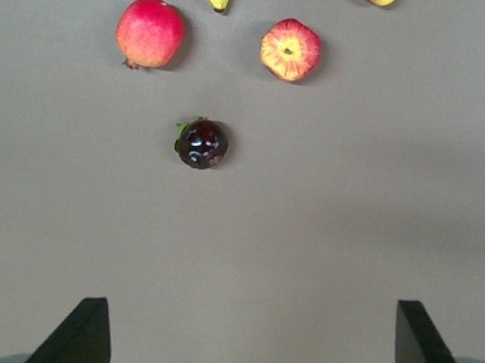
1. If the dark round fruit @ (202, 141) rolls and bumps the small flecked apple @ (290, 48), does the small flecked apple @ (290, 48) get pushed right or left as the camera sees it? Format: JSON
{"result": "right"}
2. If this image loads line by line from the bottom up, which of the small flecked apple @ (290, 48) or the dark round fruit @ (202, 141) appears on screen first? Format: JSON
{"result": "the dark round fruit"}
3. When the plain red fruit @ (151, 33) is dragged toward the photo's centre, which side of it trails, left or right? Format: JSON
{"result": "left"}
